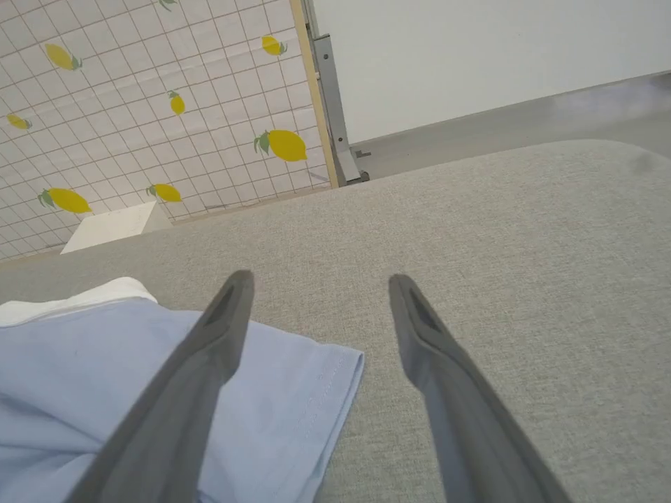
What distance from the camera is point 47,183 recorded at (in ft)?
2.605

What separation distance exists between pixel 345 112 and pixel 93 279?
81.2cm

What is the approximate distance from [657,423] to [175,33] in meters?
0.822

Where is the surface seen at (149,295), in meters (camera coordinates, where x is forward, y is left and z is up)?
(0.275, 0.154, -0.037)

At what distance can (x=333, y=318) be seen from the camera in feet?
0.757

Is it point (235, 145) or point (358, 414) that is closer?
point (358, 414)

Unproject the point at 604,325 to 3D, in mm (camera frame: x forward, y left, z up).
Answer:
(204, -153, -42)

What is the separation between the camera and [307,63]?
0.699 meters

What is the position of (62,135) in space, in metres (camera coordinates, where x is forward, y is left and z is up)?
(0.724, 0.619, 0.264)

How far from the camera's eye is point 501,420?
0.210 ft

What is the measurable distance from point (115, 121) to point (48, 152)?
0.196m

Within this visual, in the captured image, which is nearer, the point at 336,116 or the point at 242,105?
the point at 242,105

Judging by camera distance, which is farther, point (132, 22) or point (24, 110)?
point (24, 110)

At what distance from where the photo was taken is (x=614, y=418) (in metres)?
0.168

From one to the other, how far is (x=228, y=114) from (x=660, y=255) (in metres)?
0.748

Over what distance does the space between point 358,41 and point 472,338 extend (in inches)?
33.71

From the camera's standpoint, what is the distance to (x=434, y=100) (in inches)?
38.31

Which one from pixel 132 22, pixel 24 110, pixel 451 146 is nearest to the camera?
pixel 132 22

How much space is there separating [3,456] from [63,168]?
32.84 inches

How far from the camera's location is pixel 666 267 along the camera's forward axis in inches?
8.91

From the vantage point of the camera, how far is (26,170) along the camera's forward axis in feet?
2.509

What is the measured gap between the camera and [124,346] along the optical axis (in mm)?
219

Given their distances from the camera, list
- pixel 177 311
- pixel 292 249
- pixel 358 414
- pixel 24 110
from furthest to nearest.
pixel 24 110, pixel 292 249, pixel 177 311, pixel 358 414
